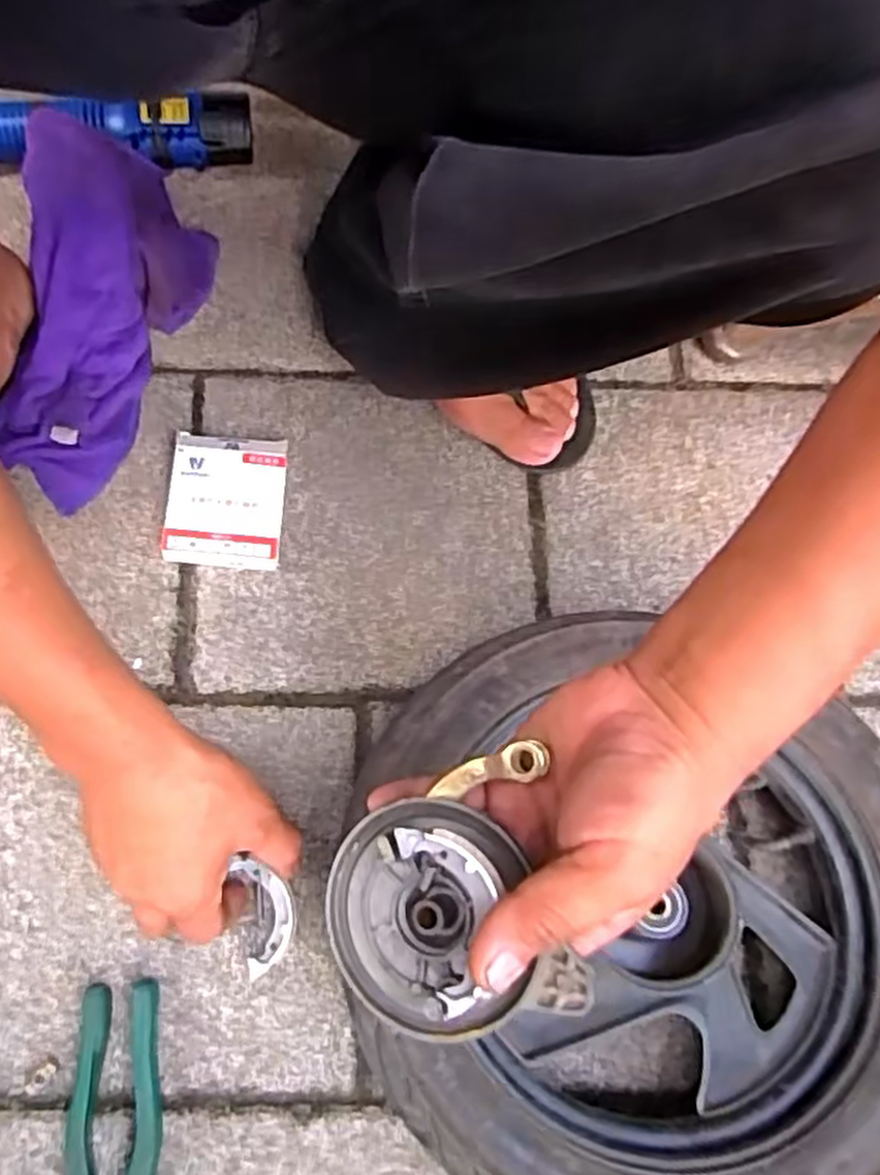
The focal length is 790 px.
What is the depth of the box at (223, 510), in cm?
56.0
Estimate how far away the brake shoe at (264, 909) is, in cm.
48.3
